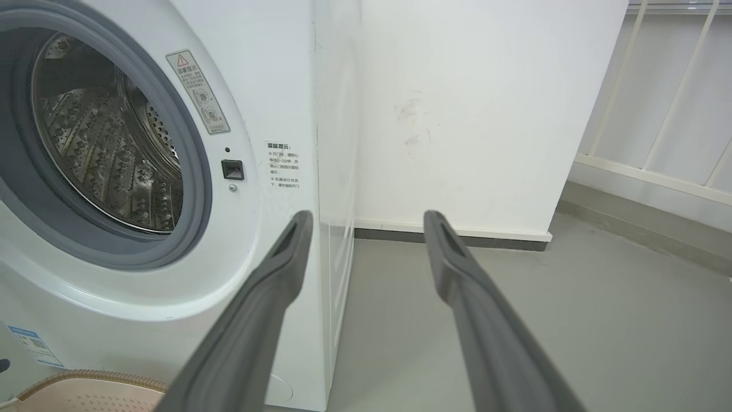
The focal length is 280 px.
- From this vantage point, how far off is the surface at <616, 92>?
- About 121.3 centimeters from the camera.
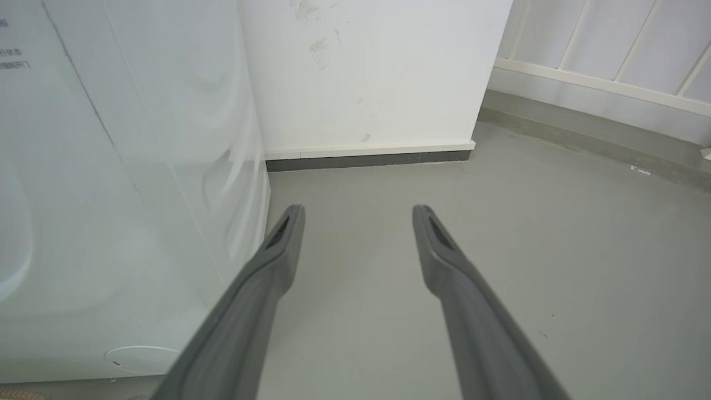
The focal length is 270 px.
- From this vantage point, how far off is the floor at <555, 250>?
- About 67.1 centimeters from the camera.
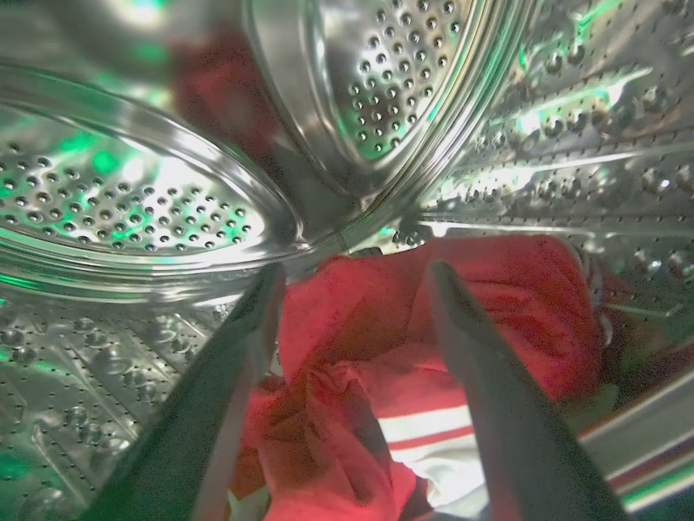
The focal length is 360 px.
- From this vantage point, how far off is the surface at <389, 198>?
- About 37.4 centimeters from the camera.
